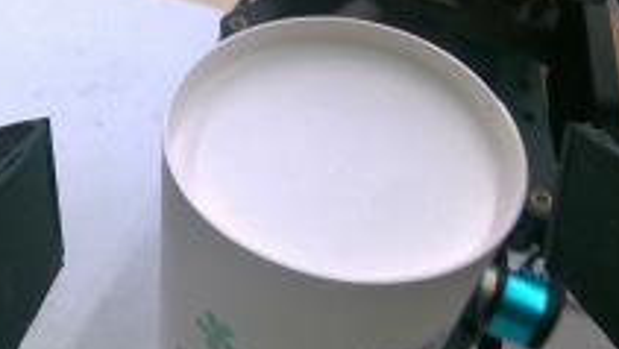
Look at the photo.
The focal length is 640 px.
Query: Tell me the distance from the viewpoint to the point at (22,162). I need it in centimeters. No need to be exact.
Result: approximately 9 centimeters
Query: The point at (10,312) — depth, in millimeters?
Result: approximately 82 millimeters
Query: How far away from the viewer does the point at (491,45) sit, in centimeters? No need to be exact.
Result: approximately 18 centimeters
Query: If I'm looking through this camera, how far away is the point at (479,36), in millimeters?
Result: approximately 175 millimeters
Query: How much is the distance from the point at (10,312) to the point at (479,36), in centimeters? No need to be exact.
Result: approximately 14 centimeters
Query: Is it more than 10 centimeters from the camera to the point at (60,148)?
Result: yes
